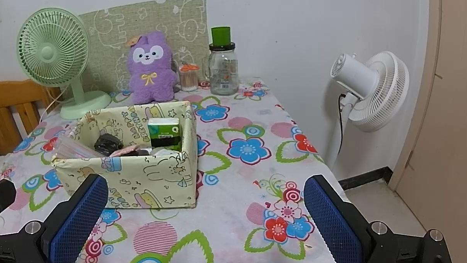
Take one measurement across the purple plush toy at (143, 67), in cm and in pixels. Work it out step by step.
Physical size ≈ 13.1 cm
Opposite edges: (127, 69), (171, 65)
Size in pixels = √((171 − 127)² + (69 − 65)²) = 44 px
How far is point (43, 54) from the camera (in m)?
0.482
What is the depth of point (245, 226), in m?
0.279
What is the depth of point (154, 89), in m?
0.647
